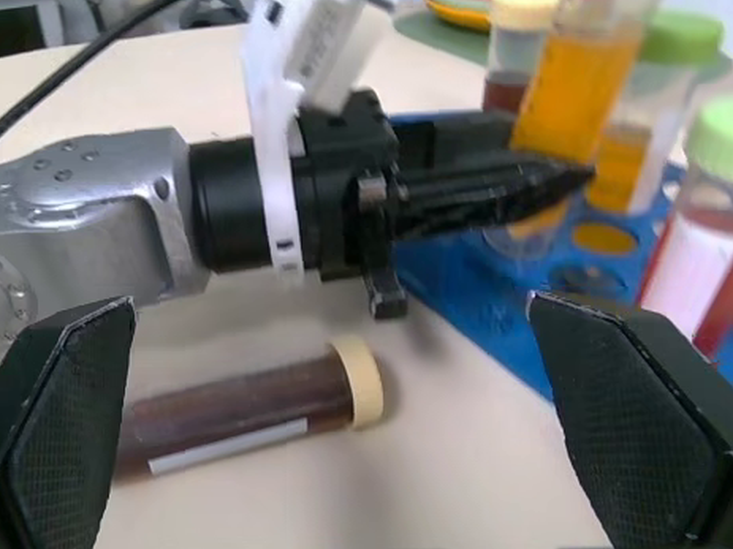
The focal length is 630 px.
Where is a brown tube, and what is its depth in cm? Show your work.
Position in the image: (214, 421)
Edge pixels: (235, 378), (253, 449)
Apparent span = √((253 - 235)² + (449 - 378)²) = 73 px
Real span ≈ 2.5 cm
Distance = focal length × real span / apparent span = 630 × 2.5 / 73 = 21.6 cm
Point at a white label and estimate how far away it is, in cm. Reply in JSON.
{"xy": [700, 255], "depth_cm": 17.4}
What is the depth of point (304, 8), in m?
0.160
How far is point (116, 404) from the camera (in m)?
0.094
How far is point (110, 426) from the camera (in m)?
0.090
